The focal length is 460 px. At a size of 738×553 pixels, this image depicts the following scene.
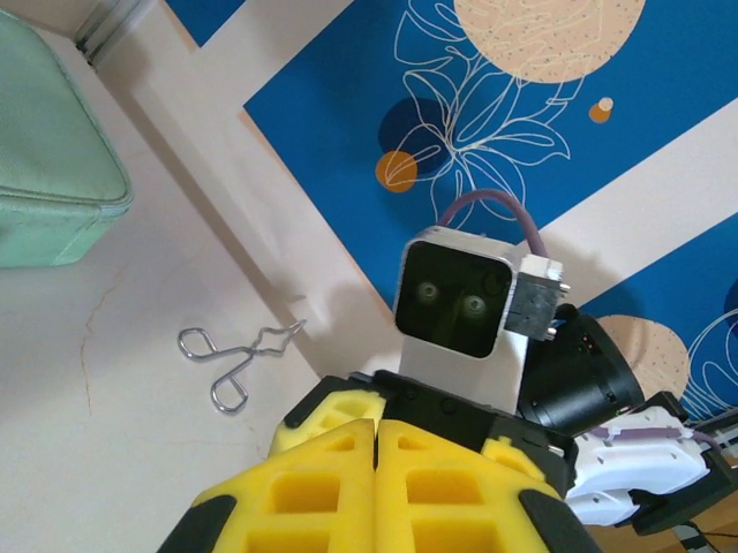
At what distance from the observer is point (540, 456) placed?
0.148 metres

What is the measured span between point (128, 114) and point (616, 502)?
79.2 centimetres

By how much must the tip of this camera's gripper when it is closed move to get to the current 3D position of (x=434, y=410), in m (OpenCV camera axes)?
(0.024, 0.018, 0.083)

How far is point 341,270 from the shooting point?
0.715 metres

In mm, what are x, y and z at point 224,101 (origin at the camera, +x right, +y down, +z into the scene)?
(-227, -272, 706)

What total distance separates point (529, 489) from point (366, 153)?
0.646 meters

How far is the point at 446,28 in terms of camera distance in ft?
2.032

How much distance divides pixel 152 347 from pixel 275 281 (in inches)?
12.05

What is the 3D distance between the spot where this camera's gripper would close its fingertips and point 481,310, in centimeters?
9.1

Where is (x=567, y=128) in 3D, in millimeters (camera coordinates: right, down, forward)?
(268, -200, 610)

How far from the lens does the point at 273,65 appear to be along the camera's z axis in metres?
0.680

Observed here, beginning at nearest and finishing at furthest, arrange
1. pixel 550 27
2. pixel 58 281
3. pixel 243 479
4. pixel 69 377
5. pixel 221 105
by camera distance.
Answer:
pixel 243 479 < pixel 69 377 < pixel 58 281 < pixel 550 27 < pixel 221 105

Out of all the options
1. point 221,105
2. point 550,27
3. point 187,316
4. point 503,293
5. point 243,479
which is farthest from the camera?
point 221,105

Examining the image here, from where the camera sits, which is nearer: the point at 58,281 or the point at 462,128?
the point at 58,281

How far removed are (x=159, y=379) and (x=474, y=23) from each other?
1.929 feet

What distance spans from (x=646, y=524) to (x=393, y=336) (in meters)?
0.397

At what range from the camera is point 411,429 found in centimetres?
8.5

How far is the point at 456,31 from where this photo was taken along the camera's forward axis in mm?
618

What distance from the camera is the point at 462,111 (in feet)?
2.080

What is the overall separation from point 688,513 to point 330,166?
0.585 metres

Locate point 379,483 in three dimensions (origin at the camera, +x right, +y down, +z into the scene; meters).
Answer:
(0.002, 0.031, 0.067)

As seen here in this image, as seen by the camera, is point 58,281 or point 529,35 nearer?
point 58,281

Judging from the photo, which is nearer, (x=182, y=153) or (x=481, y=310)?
(x=481, y=310)

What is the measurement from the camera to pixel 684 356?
631mm

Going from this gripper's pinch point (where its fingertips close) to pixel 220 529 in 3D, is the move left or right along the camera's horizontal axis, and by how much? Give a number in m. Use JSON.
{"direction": "left", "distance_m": 0.020}

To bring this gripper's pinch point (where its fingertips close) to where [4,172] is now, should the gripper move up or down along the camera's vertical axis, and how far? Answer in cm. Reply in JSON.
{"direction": "up", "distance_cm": 10.8}

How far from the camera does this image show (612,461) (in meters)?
0.343
